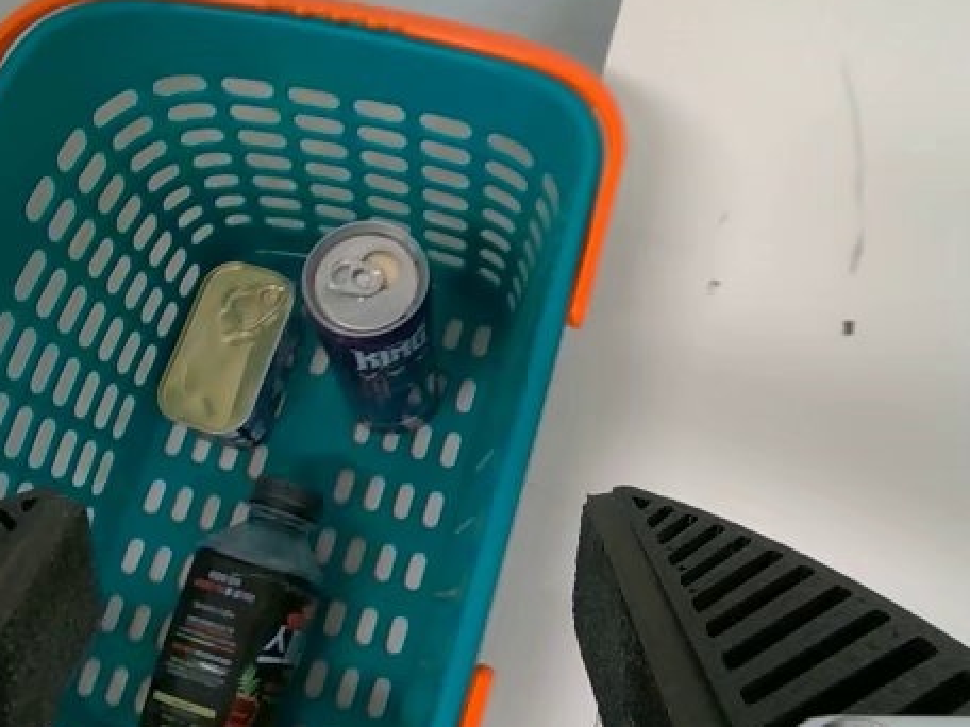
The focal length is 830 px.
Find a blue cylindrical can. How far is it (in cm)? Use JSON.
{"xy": [373, 330], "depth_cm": 35.3}
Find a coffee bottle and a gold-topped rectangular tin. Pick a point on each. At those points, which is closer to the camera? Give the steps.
Coffee bottle: at (224, 672), depth ≈ 40.1 cm
Gold-topped rectangular tin: at (226, 353), depth ≈ 46.7 cm
Depths: 40.1 < 46.7
Closer: coffee bottle
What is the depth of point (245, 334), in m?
0.469
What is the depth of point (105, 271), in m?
0.439
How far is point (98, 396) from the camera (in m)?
0.455
